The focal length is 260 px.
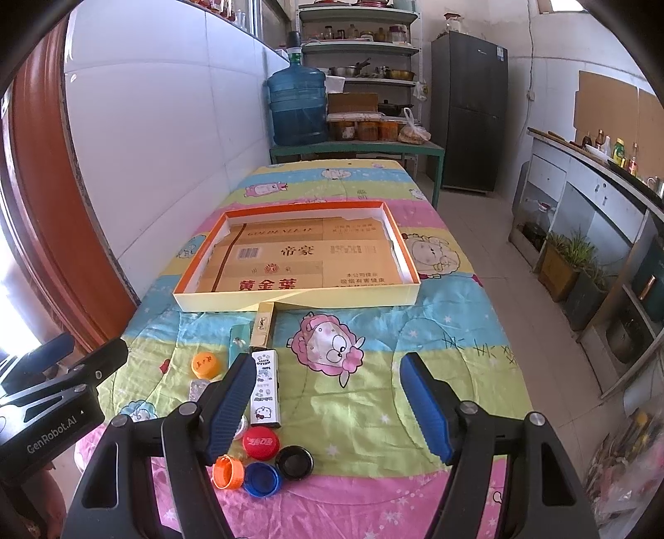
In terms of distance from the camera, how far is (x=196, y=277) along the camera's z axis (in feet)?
1.093

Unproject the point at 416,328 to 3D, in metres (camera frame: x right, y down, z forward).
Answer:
(0.096, 0.043, 0.267)

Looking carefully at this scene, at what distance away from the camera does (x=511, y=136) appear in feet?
4.999

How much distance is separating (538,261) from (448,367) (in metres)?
1.324

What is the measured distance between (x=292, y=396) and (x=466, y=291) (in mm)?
252

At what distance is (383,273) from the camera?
1.102 ft

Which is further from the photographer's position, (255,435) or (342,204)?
(342,204)

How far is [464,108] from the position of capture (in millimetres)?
1432

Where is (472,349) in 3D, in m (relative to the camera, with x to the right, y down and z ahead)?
(0.154, 0.065, 0.239)

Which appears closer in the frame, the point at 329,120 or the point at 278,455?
the point at 278,455

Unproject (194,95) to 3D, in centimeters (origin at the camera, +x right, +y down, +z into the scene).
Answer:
(-30.3, -43.8, 38.9)

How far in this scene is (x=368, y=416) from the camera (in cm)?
19.9

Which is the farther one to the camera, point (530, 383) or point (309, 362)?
point (530, 383)

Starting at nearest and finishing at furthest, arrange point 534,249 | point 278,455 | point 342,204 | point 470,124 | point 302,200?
1. point 278,455
2. point 342,204
3. point 302,200
4. point 534,249
5. point 470,124

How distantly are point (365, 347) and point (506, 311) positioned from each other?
3.369 ft

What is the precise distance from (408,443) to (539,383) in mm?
900

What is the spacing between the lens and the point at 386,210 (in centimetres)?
41.8

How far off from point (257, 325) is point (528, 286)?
136.4cm

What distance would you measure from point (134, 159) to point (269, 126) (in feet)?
2.907

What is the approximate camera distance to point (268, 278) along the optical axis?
33.7cm

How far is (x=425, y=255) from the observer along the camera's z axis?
1.205 ft

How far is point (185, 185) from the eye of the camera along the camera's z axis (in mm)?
433

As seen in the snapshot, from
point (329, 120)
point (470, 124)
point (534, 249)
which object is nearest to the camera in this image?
point (329, 120)
